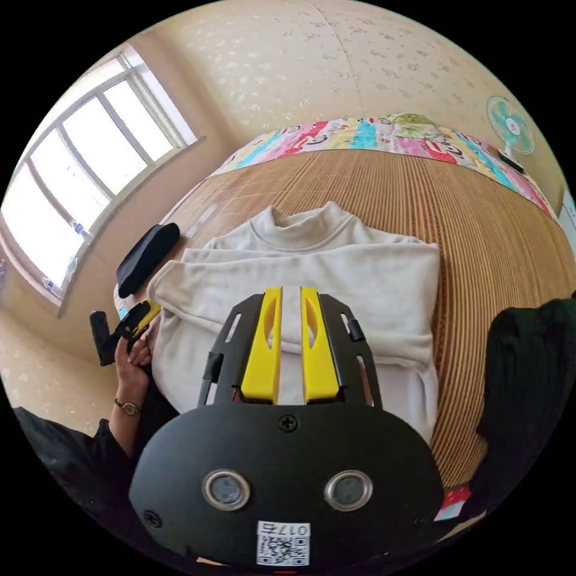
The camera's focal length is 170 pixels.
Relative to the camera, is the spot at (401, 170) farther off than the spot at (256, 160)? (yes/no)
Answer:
No.
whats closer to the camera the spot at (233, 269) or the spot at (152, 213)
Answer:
The spot at (233, 269).
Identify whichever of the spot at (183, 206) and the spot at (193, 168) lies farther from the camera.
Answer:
The spot at (193, 168).
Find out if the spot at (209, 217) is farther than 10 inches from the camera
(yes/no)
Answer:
Yes.
